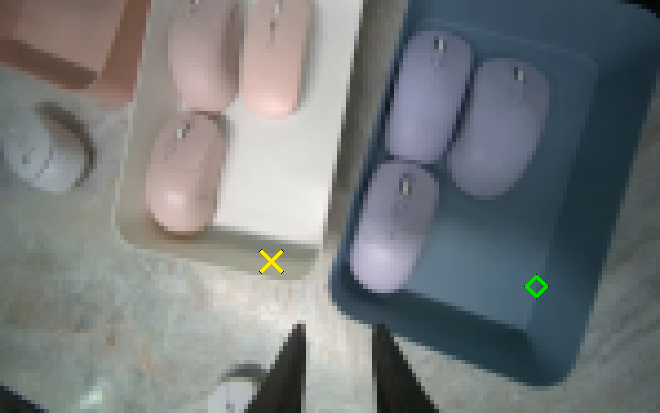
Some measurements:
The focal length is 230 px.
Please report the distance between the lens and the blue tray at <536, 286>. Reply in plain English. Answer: From the lens, the blue tray at <536, 286> is about 20.7 centimetres away.
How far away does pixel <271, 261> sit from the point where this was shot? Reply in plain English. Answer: Pixel <271, 261> has a depth from the camera of 22.9 centimetres.
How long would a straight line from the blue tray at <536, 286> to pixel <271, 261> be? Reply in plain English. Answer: From the blue tray at <536, 286> to pixel <271, 261> it is 24.4 centimetres.
